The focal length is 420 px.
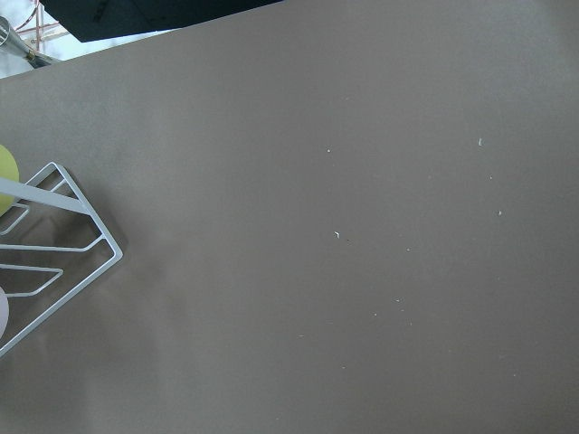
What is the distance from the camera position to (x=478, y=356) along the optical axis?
38.4 cm

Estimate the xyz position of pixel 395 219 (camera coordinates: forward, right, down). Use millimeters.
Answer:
(410, 103, 0)

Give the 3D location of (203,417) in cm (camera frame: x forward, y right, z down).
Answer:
(40.9, -8.4, 19.3)

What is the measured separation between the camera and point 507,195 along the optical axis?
1.310 ft

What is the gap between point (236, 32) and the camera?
18.06 inches

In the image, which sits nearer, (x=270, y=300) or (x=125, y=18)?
(x=270, y=300)

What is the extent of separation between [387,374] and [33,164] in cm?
43.8

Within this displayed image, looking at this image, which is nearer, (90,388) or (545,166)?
(545,166)

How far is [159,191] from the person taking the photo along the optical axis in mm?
446

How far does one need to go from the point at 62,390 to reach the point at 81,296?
0.097 m

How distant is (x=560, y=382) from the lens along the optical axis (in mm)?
372

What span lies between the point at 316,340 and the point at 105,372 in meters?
0.218

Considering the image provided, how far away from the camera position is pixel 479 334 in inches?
15.22

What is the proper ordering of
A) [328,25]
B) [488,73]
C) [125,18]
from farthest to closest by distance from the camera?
[125,18]
[328,25]
[488,73]

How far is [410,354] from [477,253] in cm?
11.4

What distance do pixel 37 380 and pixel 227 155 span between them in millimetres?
306

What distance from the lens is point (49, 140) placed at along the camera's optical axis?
47.1cm

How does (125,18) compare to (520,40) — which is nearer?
(520,40)

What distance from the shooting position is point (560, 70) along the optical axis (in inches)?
16.07

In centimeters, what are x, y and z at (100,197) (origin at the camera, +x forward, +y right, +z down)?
(45.4, -20.4, -2.4)

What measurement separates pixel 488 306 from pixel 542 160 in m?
0.148

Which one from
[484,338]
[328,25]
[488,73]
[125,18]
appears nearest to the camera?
[484,338]

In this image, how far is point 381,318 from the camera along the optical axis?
40.0 cm
